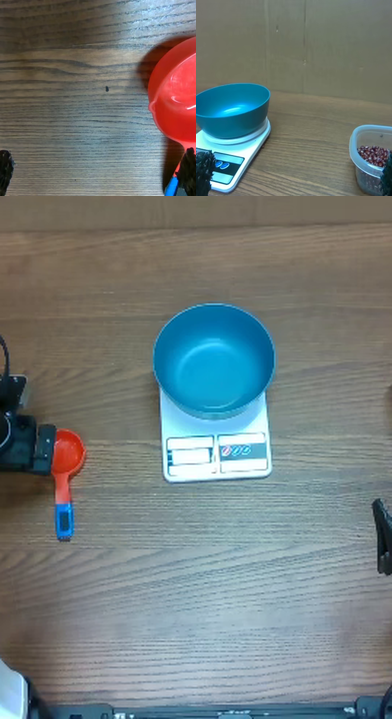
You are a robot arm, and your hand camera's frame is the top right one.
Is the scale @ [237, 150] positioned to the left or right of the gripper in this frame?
left
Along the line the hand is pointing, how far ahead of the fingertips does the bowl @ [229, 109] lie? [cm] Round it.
32
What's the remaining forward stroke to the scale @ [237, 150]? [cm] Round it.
20
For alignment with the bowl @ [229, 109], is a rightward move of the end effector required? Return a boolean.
false
